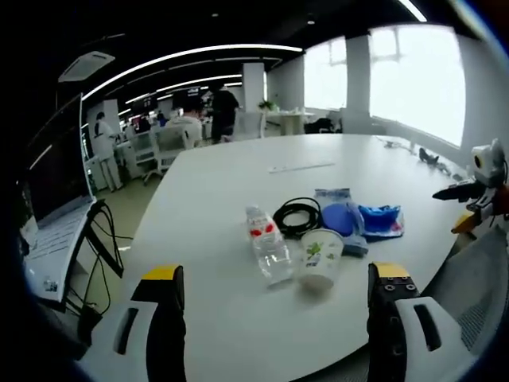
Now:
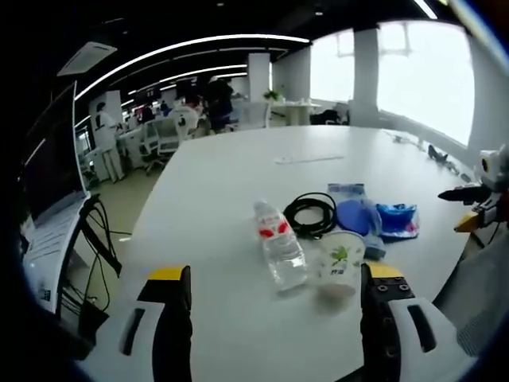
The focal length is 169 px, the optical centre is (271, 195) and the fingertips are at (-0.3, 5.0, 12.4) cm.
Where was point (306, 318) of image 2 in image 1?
[292, 310]
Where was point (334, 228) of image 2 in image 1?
[317, 229]
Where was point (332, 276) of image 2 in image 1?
[308, 268]
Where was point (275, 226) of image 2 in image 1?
[263, 226]
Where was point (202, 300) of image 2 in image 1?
[197, 296]
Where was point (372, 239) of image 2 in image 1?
[355, 238]
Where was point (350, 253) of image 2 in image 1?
[323, 247]
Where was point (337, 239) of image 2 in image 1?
[313, 236]
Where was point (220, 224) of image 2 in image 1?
[215, 227]
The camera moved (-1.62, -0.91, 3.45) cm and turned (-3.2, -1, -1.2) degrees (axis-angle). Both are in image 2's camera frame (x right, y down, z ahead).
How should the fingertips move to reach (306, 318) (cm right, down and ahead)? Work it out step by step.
Same point in image 1: (292, 310)
Lens distortion: too large to triangulate
Estimated depth ≈ 17.9 cm
Right of the camera ≈ 4.8 cm
Down from the camera ≈ 16.6 cm
From the fingertips = (right, down, depth) - fingertips = (4.8, 16.6, 17.9) - (-0.3, 5.0, 12.4) = (5.1, 11.6, 5.5) cm
Would the fingertips close on that exact spot? no
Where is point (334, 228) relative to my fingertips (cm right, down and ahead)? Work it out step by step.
Same point in image 1: (317, 229)
Lens distortion: too large to triangulate
Estimated depth ≈ 30.9 cm
Right of the camera ≈ 12.3 cm
Down from the camera ≈ 6.6 cm
From the fingertips = (right, down, depth) - fingertips = (12.3, 6.6, 30.9) - (-0.3, 5.0, 12.4) = (12.6, 1.6, 18.5) cm
Would the fingertips close on that exact spot? no
